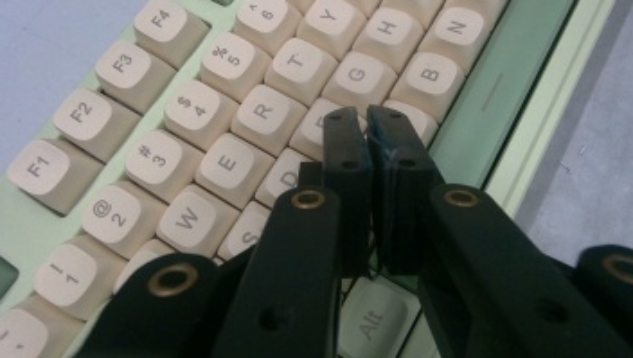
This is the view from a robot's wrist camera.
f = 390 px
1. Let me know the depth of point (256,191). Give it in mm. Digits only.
114
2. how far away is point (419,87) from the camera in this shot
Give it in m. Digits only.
0.111
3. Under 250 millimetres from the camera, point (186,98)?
yes
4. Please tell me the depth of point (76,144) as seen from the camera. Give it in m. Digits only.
0.124
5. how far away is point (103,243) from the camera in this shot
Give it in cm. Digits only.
11.2
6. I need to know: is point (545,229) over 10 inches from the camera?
no
